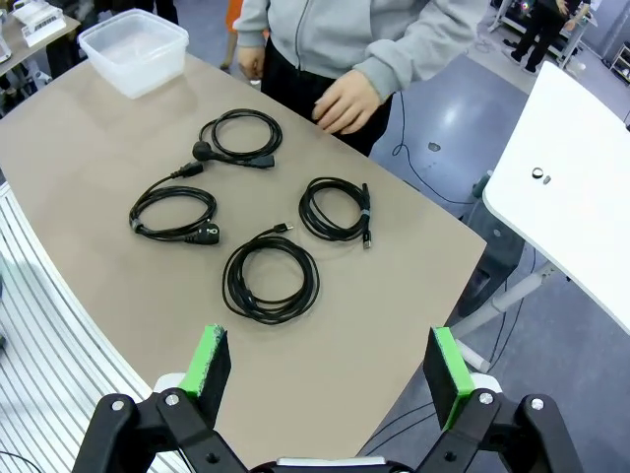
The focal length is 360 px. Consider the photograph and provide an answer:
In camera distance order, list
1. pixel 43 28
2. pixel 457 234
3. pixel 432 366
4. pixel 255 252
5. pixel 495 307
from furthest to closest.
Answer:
pixel 43 28
pixel 495 307
pixel 457 234
pixel 255 252
pixel 432 366

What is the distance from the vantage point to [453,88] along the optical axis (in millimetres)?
2499

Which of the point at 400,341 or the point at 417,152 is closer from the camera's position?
the point at 400,341

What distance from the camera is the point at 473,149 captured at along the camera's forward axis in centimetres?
213.4

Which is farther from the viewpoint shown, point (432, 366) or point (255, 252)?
point (255, 252)

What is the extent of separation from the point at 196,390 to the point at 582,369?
6.888ft

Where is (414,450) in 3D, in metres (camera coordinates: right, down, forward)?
(0.413, 0.857, 1.272)

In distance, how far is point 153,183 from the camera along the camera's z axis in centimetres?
63.6

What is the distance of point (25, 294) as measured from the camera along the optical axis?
0.621m

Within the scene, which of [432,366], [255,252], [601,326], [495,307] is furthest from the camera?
[601,326]

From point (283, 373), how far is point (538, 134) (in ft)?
3.259

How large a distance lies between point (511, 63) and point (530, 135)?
3000 millimetres

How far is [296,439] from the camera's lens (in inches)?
17.95

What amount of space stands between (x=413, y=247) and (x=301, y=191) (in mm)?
234

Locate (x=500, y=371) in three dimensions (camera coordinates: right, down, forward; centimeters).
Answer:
(86.0, 59.3, 143.3)

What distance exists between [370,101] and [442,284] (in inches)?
14.13

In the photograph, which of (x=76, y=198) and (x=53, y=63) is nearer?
(x=76, y=198)

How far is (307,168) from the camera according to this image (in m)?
0.698

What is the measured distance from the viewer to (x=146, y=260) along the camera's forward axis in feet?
1.834

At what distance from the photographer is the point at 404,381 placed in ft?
1.690

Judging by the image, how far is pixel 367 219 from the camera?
2.082 ft

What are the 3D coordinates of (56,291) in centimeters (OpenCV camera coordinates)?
(-57.6, 10.4, 64.1)

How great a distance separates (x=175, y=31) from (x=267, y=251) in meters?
0.635
